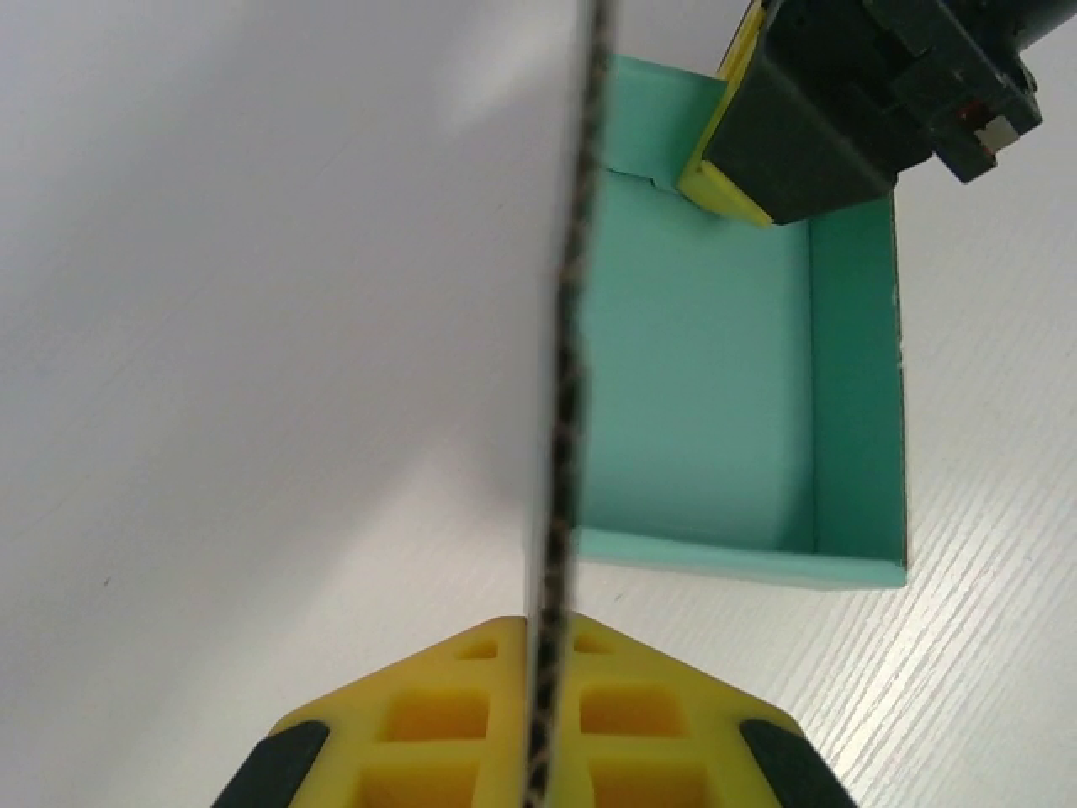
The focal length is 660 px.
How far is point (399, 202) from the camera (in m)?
0.267
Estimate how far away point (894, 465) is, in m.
0.211
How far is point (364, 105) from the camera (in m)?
0.278
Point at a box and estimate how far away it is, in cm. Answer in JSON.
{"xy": [746, 436], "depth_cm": 23.8}
